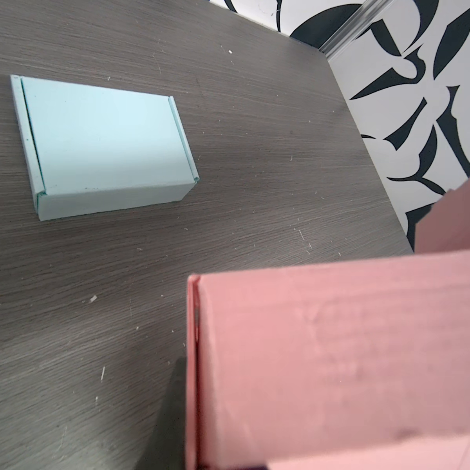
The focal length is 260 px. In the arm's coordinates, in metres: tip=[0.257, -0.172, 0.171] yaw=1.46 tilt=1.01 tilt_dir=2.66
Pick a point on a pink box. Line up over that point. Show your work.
Pink box: pixel (354, 356)
Spot straight below the gripper: (195, 376)
Offset right in the image ≈ 0.009 m
Offset up in the image ≈ 0.005 m
Image right, in the arm's axes = (cos(yaw), sin(yaw)) = (cos(1.46), sin(1.46)) = (0.111, 0.994)
Image up, in the arm's axes = (-sin(yaw), cos(yaw)) = (-0.994, 0.111)
Move = offset right * image right + offset up * image up = 0.009 * (0.111, 0.994) + 0.005 * (-0.994, 0.111) = (-0.004, 0.010) m
New position = tip + move = (0.257, -0.172) + (-0.004, 0.010) = (0.253, -0.162) m
Length of the move = sqrt((-0.004)^2 + 0.010^2) = 0.011 m
Lined up before the move (within 0.02 m)? 0.011 < 0.02, so yes
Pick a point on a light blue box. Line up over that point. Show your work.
Light blue box: pixel (106, 144)
Spot straight below the gripper: (195, 376)
Offset right in the image ≈ -0.030 m
Offset up in the image ≈ 0.171 m
Image right, in the arm's axes = (cos(yaw), sin(yaw)) = (cos(1.46), sin(1.46)) = (0.111, 0.994)
Image up, in the arm's axes = (-sin(yaw), cos(yaw)) = (-0.994, 0.111)
Move = offset right * image right + offset up * image up = -0.030 * (0.111, 0.994) + 0.171 * (-0.994, 0.111) = (-0.173, -0.011) m
New position = tip + move = (0.257, -0.172) + (-0.173, -0.011) = (0.084, -0.183) m
Length of the move = sqrt((-0.173)^2 + (-0.011)^2) = 0.173 m
Lined up before the move (within 0.02 m)? 0.173 >= 0.02, so no
